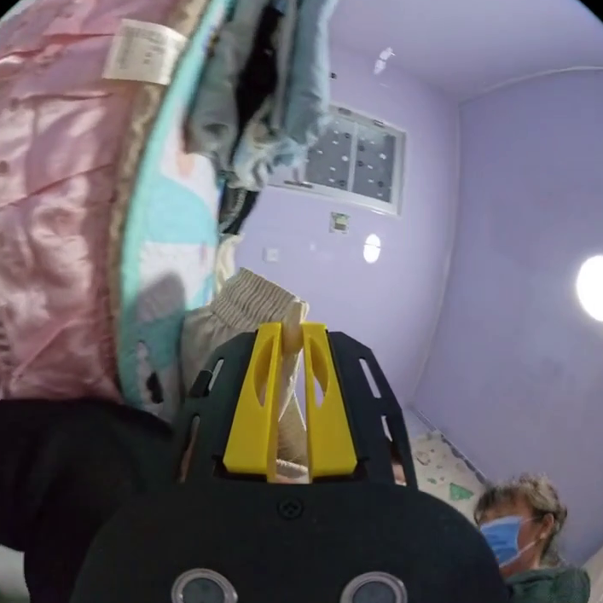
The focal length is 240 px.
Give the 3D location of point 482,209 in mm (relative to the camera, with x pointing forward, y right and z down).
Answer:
(2258, 2128, -1127)

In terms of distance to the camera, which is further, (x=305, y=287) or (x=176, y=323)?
(x=305, y=287)

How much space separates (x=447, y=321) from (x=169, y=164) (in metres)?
3.29

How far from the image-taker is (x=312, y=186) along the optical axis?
2247 mm

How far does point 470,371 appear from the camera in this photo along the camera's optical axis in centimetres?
233.8

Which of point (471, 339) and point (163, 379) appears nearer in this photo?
point (163, 379)

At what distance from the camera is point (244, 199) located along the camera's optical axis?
2.708 feet

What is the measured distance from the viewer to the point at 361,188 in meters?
2.37

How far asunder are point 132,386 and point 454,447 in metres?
3.42

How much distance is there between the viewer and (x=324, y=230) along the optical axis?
7.728ft

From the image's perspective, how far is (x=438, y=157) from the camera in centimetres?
246.0

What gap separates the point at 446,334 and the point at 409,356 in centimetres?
57.7

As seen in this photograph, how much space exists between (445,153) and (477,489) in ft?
13.05

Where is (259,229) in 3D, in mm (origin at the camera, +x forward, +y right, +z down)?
(2202, -391, -682)

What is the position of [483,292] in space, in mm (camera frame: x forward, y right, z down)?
(2285, 2073, -136)

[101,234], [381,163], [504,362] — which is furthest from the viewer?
[381,163]

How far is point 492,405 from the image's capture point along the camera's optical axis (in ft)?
6.42

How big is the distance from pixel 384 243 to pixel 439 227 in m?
0.87

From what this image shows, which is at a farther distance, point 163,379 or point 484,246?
point 484,246

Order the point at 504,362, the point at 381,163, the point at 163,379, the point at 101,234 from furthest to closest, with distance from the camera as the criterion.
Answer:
the point at 381,163 > the point at 504,362 > the point at 163,379 > the point at 101,234

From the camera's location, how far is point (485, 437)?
6.317 feet

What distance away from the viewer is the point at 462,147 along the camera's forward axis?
2401mm

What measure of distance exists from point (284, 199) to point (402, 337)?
7.030 feet
